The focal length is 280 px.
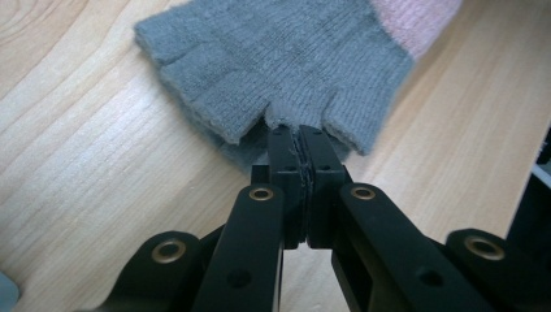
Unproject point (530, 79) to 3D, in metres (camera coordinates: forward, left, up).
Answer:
(0.205, -0.187, 0.056)

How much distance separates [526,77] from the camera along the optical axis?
20.5cm

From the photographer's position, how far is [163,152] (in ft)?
0.430

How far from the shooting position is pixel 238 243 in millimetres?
59

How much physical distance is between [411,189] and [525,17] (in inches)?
7.45

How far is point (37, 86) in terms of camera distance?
0.126m

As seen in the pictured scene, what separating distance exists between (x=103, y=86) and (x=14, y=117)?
0.037 m

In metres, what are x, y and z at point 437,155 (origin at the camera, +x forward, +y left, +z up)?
(0.167, -0.096, 0.001)

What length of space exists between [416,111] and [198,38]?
0.133 metres

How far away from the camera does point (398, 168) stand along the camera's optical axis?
15.8cm

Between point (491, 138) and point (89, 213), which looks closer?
point (89, 213)

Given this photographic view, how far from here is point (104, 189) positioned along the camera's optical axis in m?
0.121

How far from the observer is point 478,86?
7.52 inches

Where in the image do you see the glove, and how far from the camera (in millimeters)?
(280,66), 137 millimeters

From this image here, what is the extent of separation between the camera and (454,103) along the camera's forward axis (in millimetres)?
181

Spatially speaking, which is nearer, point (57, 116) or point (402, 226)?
point (402, 226)

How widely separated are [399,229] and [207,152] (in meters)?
0.096

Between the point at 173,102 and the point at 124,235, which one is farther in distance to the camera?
the point at 173,102
